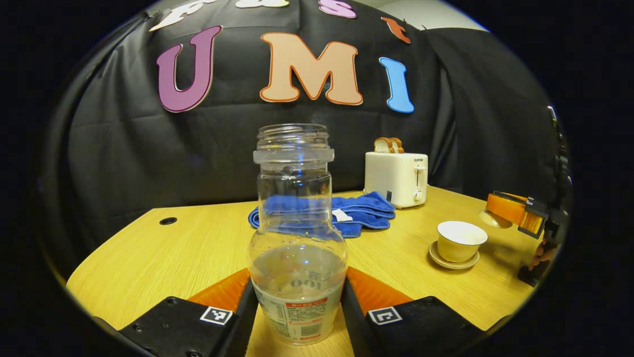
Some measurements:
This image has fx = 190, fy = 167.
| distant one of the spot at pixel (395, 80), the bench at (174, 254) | spot at pixel (395, 80) |
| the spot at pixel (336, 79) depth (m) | 0.532 |
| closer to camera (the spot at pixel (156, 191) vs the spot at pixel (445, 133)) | spot at pixel (156, 191) |
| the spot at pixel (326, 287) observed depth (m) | 0.083 |
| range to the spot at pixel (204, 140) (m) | 0.461 |
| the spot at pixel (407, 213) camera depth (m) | 0.430 |
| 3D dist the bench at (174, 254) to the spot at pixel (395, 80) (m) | 0.949 |
